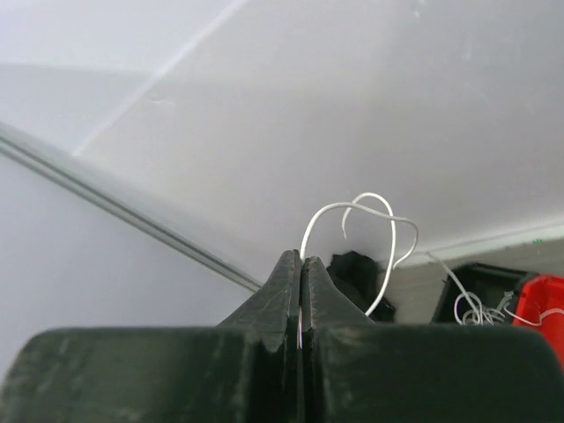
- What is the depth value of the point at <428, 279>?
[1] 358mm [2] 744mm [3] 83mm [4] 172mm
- 2
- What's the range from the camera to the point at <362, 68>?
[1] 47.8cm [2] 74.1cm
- 1
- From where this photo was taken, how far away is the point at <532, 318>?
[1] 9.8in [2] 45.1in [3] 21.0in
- 3
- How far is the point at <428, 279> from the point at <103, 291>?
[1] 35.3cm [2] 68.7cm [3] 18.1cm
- 2
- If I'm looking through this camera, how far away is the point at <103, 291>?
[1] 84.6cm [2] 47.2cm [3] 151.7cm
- 1
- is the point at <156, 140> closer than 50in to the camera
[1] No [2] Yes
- 2
